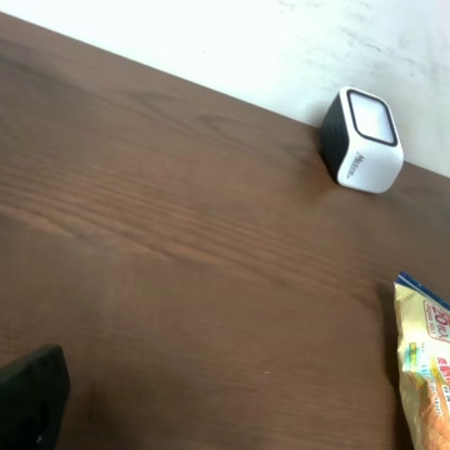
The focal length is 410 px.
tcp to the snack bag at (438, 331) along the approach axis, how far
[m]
around 0.181 meters
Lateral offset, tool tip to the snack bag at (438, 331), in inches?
5.6 inches right
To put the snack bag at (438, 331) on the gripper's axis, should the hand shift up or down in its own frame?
down
